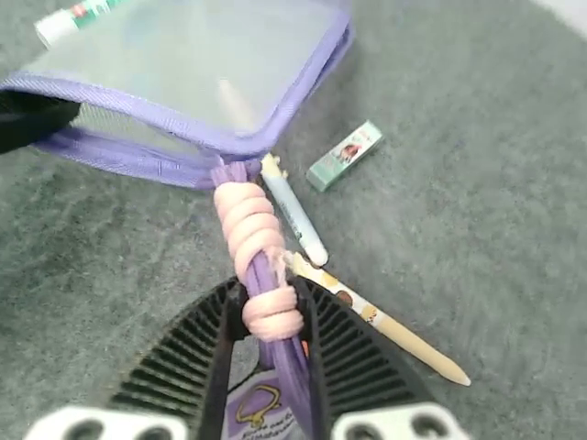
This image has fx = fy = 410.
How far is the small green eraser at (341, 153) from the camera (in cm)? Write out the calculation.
Real span: about 1.8 cm
Endpoints: (335, 146), (352, 165)
Apparent span = sqrt((352 - 335)^2 + (165 - 146)^2) = 25 px
Depth = focal length * real span / apparent span = 410 * 1.8 / 25 = 29.5 cm
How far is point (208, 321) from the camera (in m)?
0.11
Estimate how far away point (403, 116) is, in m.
0.33
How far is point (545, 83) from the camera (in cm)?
36.8
